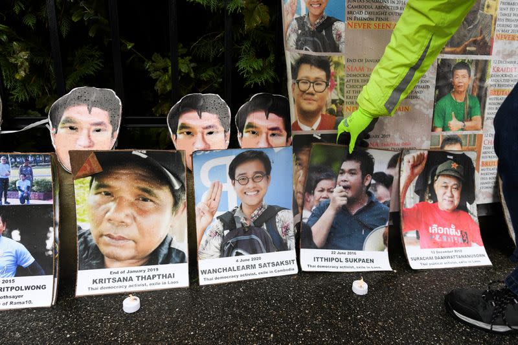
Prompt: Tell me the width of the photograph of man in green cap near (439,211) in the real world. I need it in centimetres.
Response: The photograph of man in green cap near (439,211): about 24.4 centimetres.

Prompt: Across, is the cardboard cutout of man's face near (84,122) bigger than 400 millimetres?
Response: no

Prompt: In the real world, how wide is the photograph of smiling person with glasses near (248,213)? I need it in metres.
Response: About 0.285 metres across.

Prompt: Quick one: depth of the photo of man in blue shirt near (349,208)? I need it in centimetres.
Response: I'd say 140.7 centimetres.

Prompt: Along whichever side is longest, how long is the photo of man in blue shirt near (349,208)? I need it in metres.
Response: It's 0.319 metres long.

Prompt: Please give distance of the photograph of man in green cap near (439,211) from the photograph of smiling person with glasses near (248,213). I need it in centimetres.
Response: It comes to 63.9 centimetres.

